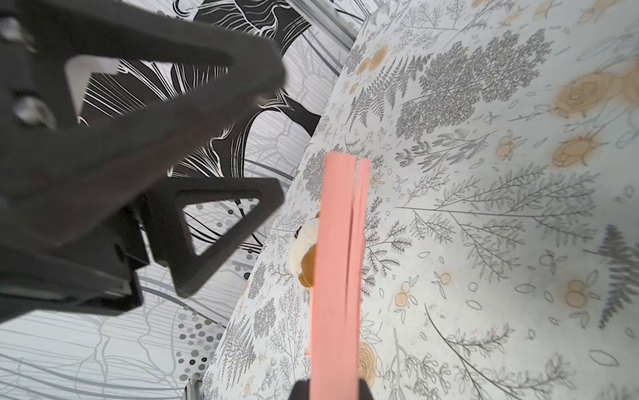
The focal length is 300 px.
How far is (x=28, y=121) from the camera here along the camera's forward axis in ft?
0.227

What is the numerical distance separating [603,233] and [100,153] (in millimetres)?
212

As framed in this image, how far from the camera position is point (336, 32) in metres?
0.652

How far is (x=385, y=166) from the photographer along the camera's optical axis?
33.9 centimetres

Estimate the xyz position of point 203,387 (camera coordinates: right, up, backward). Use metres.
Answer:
(-0.203, -0.309, -0.521)

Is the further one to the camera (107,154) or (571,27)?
(571,27)

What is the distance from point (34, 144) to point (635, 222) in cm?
22.7

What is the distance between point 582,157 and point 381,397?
19.8cm

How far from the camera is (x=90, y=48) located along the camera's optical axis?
0.093m

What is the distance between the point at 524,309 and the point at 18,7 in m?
0.231

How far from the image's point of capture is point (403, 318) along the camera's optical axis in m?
0.231

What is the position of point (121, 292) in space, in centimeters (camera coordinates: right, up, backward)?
(-9.4, -4.1, -14.6)

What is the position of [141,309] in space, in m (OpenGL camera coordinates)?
(-0.325, -0.190, -0.559)

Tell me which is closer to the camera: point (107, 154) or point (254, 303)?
point (107, 154)

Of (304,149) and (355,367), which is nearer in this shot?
(355,367)

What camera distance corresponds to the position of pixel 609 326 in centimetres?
13.3

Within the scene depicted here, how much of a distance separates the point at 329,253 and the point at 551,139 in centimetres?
19.3

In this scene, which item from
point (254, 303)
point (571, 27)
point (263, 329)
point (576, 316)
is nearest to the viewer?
point (576, 316)

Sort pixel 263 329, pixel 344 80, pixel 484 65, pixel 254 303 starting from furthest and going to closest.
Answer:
pixel 344 80
pixel 254 303
pixel 263 329
pixel 484 65

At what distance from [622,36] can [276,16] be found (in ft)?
1.821

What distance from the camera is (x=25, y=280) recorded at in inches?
3.29

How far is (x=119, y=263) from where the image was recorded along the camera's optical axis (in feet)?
0.371

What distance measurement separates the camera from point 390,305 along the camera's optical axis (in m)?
0.248
